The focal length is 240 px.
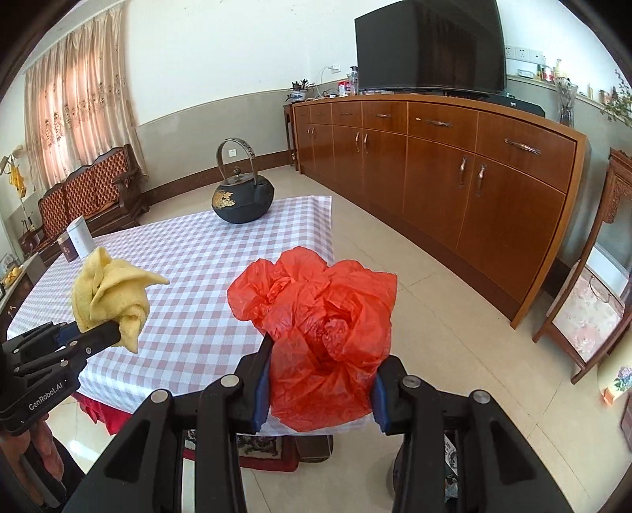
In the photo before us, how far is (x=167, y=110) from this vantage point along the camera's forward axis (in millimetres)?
1813

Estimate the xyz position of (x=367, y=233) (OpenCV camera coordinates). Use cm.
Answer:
(27.1, -21.8, 133.1)

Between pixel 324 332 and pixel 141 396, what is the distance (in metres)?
0.289

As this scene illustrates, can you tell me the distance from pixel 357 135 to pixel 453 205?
0.763 metres

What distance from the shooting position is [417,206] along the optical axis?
3.552 feet

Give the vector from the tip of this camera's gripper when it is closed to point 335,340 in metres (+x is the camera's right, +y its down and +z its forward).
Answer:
(0.005, -0.010, -0.039)

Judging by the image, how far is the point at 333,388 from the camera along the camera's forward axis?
8.5 centimetres

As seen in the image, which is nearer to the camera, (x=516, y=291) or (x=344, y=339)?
(x=344, y=339)

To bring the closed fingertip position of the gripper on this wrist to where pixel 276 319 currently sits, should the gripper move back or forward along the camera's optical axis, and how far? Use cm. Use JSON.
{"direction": "back", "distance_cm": 2.9}

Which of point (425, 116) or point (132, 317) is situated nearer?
point (132, 317)

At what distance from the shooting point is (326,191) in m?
1.892

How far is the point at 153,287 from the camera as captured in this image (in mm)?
370

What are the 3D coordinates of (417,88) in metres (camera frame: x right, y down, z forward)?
(0.562, -1.051, 1.008)

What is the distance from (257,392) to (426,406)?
2.15 inches

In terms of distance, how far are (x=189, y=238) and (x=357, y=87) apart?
1768 mm

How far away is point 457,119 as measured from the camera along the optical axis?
669 millimetres

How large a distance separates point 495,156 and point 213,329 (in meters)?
0.936

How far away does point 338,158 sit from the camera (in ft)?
5.248

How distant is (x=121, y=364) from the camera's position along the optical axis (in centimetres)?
23.6

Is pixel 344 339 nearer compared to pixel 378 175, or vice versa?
pixel 344 339

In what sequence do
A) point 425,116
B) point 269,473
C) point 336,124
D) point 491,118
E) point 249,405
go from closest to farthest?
point 249,405, point 269,473, point 491,118, point 425,116, point 336,124

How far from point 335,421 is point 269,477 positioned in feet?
1.959

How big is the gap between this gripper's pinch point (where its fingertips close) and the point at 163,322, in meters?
0.289

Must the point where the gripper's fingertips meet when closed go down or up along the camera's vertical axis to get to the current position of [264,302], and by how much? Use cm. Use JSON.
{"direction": "up", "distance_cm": 2.2}

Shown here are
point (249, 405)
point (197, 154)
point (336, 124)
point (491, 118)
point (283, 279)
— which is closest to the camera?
point (249, 405)

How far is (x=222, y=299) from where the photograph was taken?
0.330 m

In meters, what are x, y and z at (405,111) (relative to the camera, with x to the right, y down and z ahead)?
(0.398, -0.735, 0.884)
